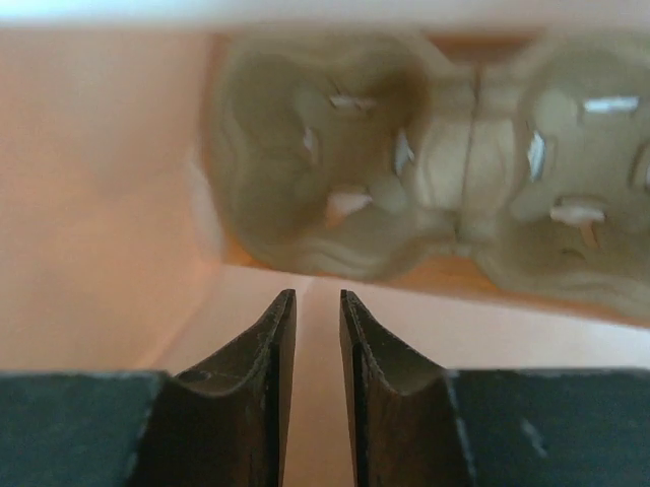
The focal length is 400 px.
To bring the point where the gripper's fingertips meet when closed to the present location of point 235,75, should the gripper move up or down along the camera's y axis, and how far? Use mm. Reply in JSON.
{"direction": "up", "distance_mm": 98}

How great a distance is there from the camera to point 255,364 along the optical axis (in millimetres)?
91

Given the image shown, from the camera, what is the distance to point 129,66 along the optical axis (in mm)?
178

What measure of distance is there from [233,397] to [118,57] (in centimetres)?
17.2

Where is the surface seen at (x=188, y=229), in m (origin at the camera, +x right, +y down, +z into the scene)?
(-0.072, -0.008, 0.213)

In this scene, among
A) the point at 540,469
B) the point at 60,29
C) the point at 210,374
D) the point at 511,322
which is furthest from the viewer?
the point at 511,322

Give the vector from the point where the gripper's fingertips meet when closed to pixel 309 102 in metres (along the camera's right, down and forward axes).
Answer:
(-0.004, -0.086, 0.033)

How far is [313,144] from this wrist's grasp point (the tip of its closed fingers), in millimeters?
77

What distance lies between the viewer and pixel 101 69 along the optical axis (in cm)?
17.7

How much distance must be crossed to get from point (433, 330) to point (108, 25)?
0.213 m

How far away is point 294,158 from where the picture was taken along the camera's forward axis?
18.9 centimetres

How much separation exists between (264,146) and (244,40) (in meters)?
0.047

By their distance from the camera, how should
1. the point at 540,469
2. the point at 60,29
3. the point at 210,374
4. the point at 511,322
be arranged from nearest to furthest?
the point at 540,469 → the point at 210,374 → the point at 60,29 → the point at 511,322

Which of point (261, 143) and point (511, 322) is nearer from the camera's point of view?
point (261, 143)

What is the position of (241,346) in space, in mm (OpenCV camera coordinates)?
(-19, 24, 92)

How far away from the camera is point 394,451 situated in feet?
0.227

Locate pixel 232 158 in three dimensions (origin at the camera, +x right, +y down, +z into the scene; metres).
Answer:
(-0.045, -0.042, 0.197)

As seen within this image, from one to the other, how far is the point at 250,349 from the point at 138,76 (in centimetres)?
15.1

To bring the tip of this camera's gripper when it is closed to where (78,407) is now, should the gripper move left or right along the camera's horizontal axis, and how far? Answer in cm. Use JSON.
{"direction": "left", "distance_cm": 1.8}

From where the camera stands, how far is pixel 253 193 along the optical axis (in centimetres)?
19.6

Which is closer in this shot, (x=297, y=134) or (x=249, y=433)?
(x=249, y=433)

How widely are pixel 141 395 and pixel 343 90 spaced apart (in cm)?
16.4

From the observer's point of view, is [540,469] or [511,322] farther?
[511,322]

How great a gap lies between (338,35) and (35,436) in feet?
0.572

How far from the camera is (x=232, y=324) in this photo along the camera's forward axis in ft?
0.724

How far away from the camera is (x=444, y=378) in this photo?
43 mm

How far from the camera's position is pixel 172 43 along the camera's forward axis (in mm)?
176
